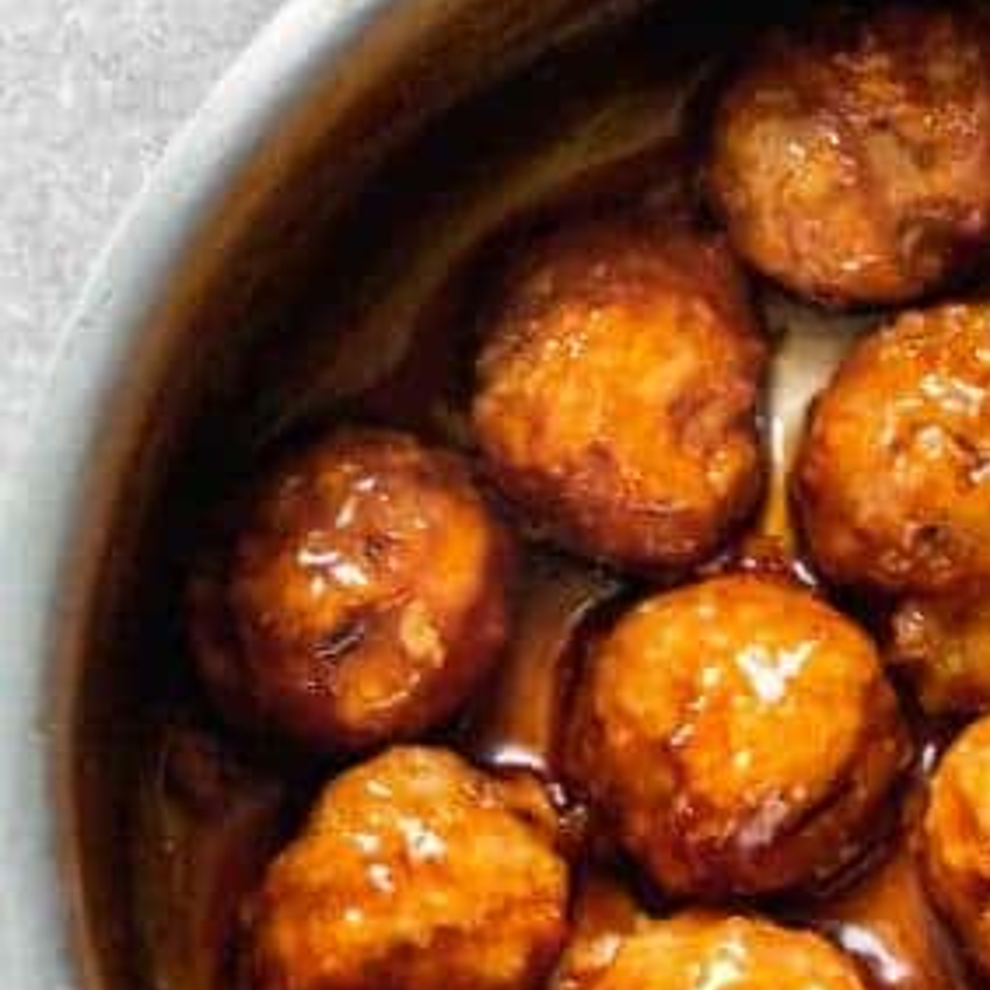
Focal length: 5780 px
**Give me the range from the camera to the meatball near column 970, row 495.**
0.579 m

